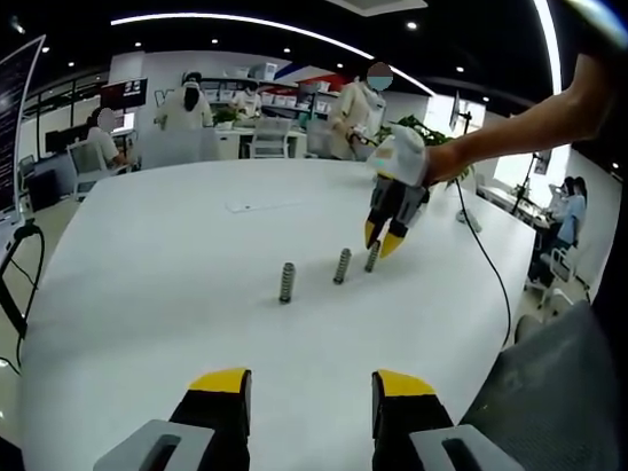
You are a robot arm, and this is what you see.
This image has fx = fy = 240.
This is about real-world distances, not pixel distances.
Now find how far the spot at pixel 243,366 is from the spot at pixel 376,332. A rough figure will do. Don't use digits.
Seventeen centimetres
If you measured from the camera, would the spot at pixel 489,144 or the spot at pixel 376,364 be closer?
The spot at pixel 376,364
For the spot at pixel 376,332 and the spot at pixel 268,373, which is farther from the camera?
The spot at pixel 376,332
So how far away from us is the spot at pixel 243,366 in this picture? A rough figure will do. Don't use digits.
Twenty-two centimetres
Please tell me the depth of the spot at pixel 260,394 as seen from the camera. A rough figure will do. Don't use digits.
Nineteen centimetres
